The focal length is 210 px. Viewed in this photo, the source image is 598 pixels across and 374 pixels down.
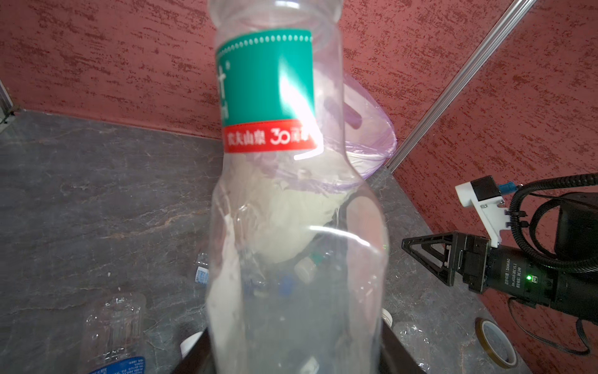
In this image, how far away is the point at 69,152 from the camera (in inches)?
17.10

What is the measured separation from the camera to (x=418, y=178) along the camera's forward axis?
861 millimetres

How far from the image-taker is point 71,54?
1.441 ft

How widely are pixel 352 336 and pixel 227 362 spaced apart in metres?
0.037

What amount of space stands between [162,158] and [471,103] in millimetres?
957

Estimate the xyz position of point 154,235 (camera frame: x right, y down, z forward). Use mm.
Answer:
(-264, 87, 392)

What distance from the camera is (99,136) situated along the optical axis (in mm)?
487

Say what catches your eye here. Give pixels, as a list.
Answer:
- bottle (291, 227)

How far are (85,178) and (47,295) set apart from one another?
210 millimetres

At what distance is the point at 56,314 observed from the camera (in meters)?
0.281

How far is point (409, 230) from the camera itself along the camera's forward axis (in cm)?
69.2

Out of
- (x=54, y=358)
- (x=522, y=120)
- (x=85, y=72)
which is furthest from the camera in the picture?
(x=522, y=120)

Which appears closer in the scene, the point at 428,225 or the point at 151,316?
the point at 151,316

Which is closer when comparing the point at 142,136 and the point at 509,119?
the point at 142,136

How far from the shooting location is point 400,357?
61mm

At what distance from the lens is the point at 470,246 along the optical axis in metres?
0.273

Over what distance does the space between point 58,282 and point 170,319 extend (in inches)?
6.40

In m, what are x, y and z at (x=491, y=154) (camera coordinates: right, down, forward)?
(0.604, -0.092, 0.651)
